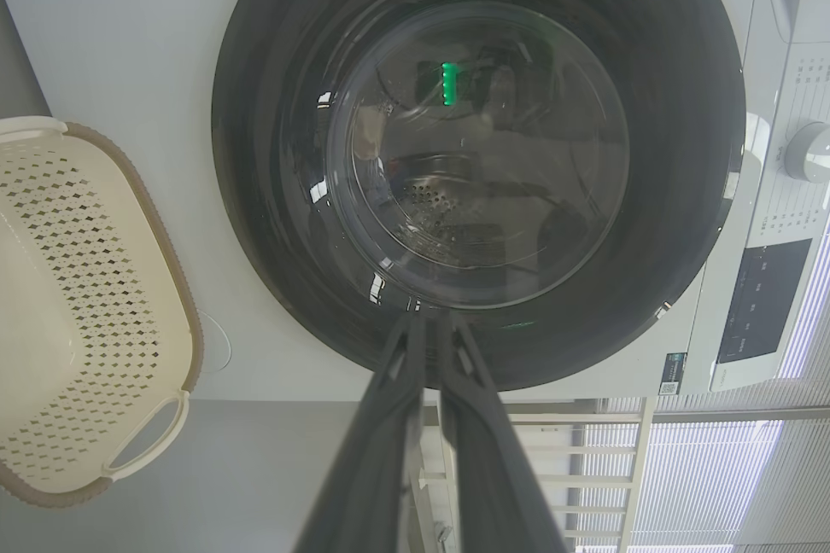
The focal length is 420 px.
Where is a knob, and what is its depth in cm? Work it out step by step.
Position in the image: (820, 147)
Opposite edges: (811, 181), (824, 123)
Size in the image = sqrt((824 - 811)**2 + (181 - 123)**2) = 59 px
True size ~ 5.3 cm
Depth = focal length * true size / size in the image = 420 * 5.3 / 59 = 37.7 cm
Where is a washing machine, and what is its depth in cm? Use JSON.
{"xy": [497, 134], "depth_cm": 40.1}
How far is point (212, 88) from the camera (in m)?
0.39
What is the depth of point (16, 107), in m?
0.40
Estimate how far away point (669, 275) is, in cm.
40.2
